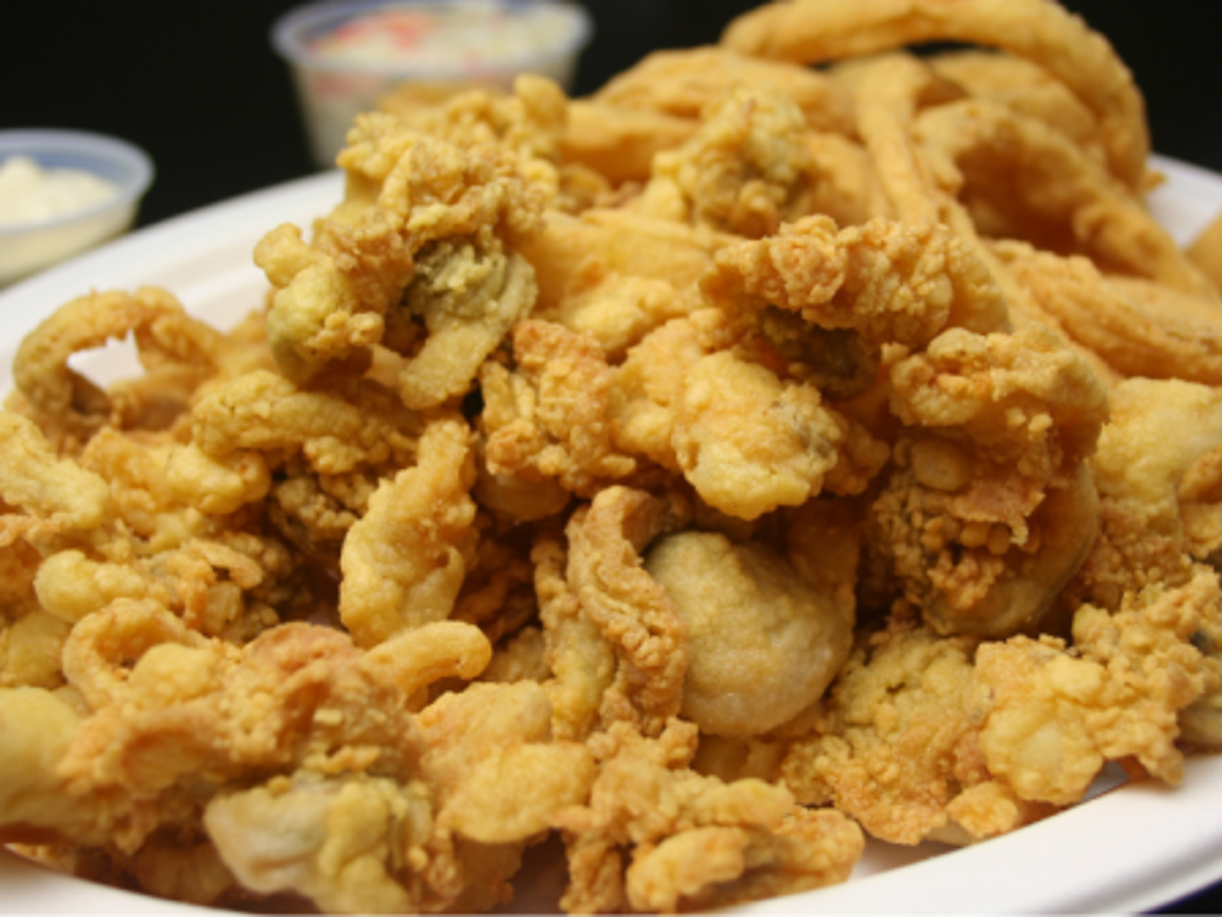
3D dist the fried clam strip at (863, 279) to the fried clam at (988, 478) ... 1.6 inches
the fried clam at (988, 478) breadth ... 1.3 inches
